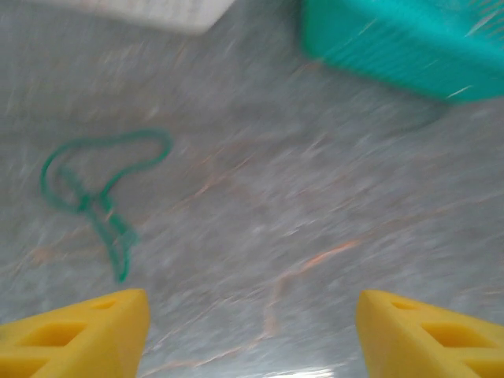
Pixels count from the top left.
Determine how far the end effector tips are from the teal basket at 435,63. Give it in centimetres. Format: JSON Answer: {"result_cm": 24.8}
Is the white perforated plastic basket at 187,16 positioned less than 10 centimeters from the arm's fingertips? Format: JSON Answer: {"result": false}
